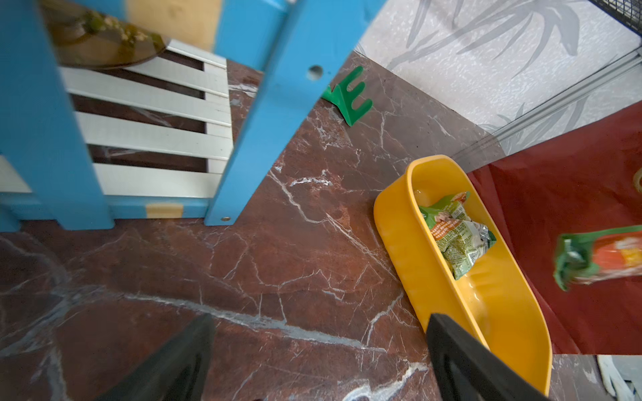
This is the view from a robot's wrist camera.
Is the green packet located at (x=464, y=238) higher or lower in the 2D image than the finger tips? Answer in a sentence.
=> The green packet located at (x=464, y=238) is higher in the 2D image.
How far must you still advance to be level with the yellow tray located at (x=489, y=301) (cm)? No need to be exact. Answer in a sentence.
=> In the pointing direction, the distance still to close between the jaws and the yellow tray is 15 cm.
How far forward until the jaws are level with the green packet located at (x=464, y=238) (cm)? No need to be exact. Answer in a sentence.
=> For the fingertips to be even with the green packet located at (x=464, y=238), the arm must advance 15 cm.
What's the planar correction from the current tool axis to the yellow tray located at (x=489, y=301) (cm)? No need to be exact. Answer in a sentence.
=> The alignment correction needed for the yellow tray located at (x=489, y=301) in the end effector's frame is 23 cm right and 17 cm down.
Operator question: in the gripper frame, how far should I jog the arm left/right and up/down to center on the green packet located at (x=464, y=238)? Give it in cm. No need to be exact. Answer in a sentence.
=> The in-plane displacement from the gripper axis to the green packet located at (x=464, y=238) amounts to 17 cm right and 7 cm down.
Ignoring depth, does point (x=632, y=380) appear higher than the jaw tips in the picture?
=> No.
